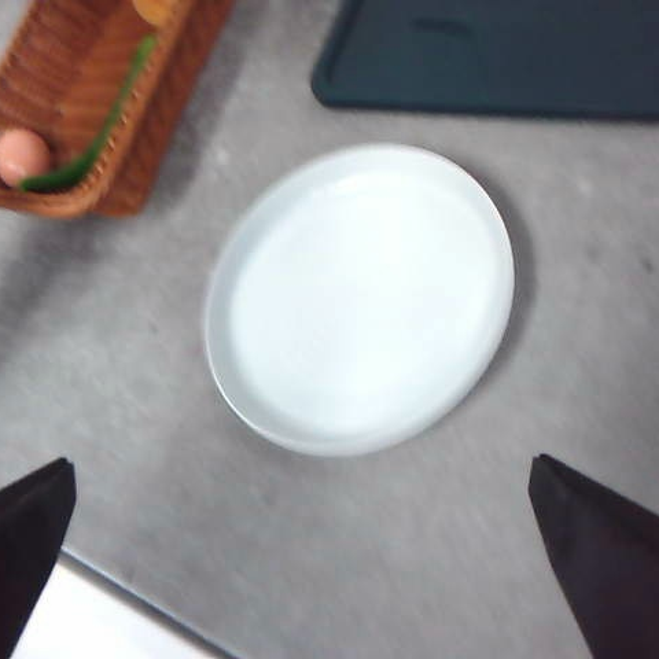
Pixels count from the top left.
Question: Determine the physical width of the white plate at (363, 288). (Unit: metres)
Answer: About 0.183 m.

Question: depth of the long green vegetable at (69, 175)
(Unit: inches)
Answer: About 18.4 in.

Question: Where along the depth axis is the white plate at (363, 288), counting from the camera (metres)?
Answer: About 0.360 m.

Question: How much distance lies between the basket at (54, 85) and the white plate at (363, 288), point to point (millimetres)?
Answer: About 380 mm.

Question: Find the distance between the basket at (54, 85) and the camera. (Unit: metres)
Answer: About 0.559 m.

